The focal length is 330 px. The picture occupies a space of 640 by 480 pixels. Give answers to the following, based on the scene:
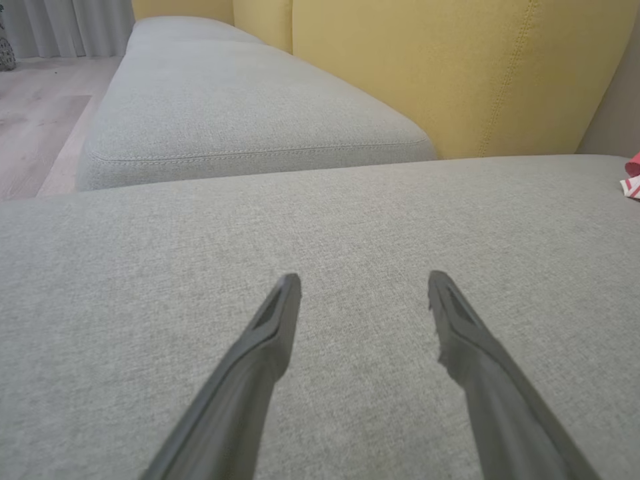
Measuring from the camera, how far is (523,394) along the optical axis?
0.06m

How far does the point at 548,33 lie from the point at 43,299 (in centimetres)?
65.0

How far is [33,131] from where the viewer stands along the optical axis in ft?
4.64

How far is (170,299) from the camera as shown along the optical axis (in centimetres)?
16.7

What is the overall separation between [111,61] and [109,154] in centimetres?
297.8

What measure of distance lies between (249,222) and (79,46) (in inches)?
140.54

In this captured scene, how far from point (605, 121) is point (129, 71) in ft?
3.29

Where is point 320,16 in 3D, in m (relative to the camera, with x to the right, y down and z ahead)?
(0.003, -0.712, 1.061)

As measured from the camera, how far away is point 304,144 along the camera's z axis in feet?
1.60

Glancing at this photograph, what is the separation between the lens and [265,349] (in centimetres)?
7.9

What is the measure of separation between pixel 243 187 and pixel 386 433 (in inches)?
8.85

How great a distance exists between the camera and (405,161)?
55.2 cm

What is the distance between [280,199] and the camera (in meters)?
0.26

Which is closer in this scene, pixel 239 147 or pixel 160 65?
pixel 239 147

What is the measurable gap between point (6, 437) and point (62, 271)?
0.298 feet

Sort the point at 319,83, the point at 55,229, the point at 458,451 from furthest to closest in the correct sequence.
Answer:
the point at 319,83
the point at 55,229
the point at 458,451

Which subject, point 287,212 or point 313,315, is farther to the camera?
point 287,212

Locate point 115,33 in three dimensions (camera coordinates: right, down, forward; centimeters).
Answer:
(-166.8, -169.4, 287.9)

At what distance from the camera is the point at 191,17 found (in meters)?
2.20

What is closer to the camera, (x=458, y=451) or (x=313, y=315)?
(x=458, y=451)

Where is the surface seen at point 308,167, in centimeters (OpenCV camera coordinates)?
(-1.6, -10.6, 49.0)

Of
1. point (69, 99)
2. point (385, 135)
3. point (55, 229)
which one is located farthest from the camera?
point (69, 99)

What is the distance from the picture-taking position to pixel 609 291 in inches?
6.76
